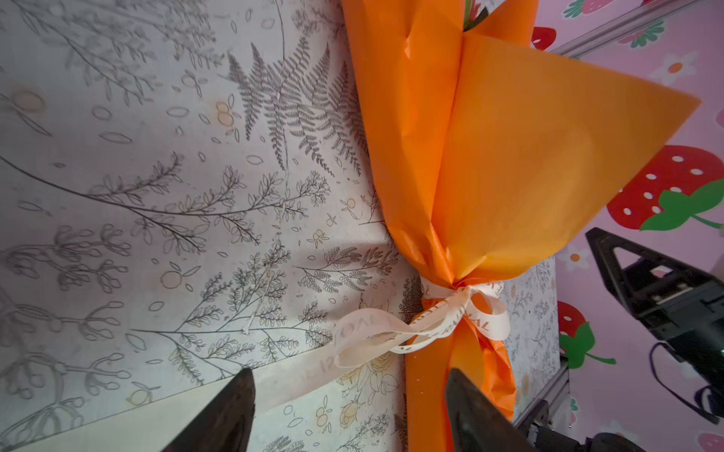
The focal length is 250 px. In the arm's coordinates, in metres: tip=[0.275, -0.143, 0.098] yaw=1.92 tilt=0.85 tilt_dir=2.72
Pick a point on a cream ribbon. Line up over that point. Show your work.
Cream ribbon: at (370, 333)
Going straight down, the gripper lands at: (260, 333)
Gap right in the picture ≈ 0.047 m
Gap up in the picture ≈ 0.003 m
Picture right, in the arm's axes = (cos(yaw), sin(yaw)) = (cos(1.92), sin(1.92)) = (-0.342, 0.940)
Picture up, in the arm's axes = (-sin(yaw), cos(yaw)) = (-0.940, -0.342)
Move = gap right × picture right + gap up × picture up = 0.047 × (-0.342, 0.940) + 0.003 × (-0.940, -0.342) = (-0.019, 0.043) m
Goal = tip + move = (0.275, -0.143) + (-0.019, 0.043) = (0.256, -0.100) m
Distance to move = √((-0.019)² + 0.043²) = 0.047 m
Lined up to begin with (within 0.02 m)? 0.047 ≥ 0.02, so no
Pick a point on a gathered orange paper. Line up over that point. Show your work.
Gathered orange paper: at (511, 134)
Going straight down, the gripper lands at: (260, 333)
Gap right in the picture ≈ 0.124 m
Gap up in the picture ≈ 0.122 m
Picture right, in the arm's axes = (cos(yaw), sin(yaw)) = (cos(1.92), sin(1.92)) = (-0.342, 0.940)
Picture up, in the arm's axes = (-sin(yaw), cos(yaw)) = (-0.940, -0.342)
Move = gap right × picture right + gap up × picture up = 0.124 × (-0.342, 0.940) + 0.122 × (-0.940, -0.342) = (-0.157, 0.075) m
Goal = tip + move = (0.275, -0.143) + (-0.157, 0.075) = (0.118, -0.068) m
Distance to move = √((-0.157)² + 0.075²) = 0.174 m
Lined up to begin with (within 0.02 m)? 0.174 ≥ 0.02, so no
